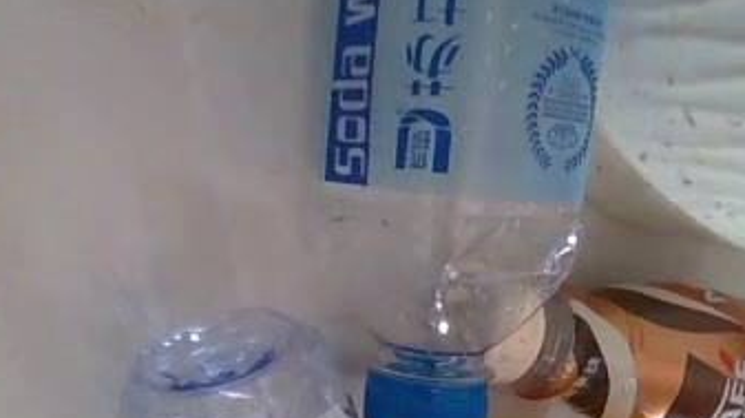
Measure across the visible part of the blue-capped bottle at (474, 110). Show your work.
True span ≈ 6.2 cm
Edges: (330, 98), (592, 120)
Span in pixels = sqrt((592 - 330)^2 + (120 - 98)^2) = 263 px
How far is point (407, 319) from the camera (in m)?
0.21
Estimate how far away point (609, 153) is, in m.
0.26
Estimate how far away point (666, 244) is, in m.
0.34
